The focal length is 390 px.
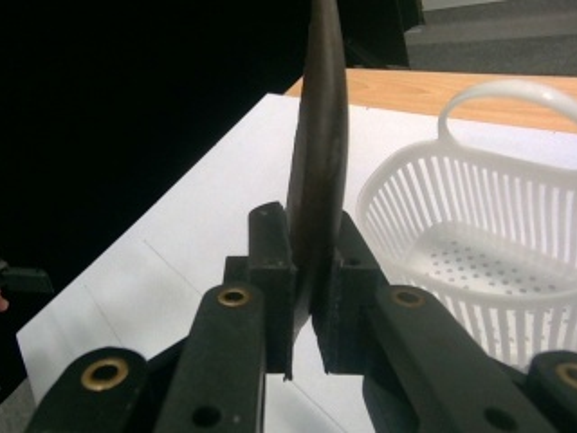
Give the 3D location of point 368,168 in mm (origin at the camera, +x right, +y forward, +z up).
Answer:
(82, 415, 50)

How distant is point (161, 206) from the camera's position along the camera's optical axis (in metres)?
0.54

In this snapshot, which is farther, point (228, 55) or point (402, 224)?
point (228, 55)

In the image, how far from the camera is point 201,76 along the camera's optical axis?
111.9 centimetres

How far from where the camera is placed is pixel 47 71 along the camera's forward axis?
858mm

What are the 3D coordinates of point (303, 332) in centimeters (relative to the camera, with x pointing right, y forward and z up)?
(1.2, 32.1, -9.5)

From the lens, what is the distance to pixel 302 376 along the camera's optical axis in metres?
0.30

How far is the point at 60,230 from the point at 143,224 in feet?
1.99

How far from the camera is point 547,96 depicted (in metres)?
0.19

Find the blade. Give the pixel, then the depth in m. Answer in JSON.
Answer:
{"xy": [320, 136], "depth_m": 0.075}

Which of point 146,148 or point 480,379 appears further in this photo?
point 146,148

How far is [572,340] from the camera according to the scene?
219 mm

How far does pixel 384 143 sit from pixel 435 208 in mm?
141

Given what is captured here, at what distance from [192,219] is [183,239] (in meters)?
0.03

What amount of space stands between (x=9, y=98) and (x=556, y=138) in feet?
3.26

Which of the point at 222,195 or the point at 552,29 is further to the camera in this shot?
the point at 552,29

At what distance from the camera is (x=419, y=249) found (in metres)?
0.32

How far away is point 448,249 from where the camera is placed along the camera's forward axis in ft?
1.02
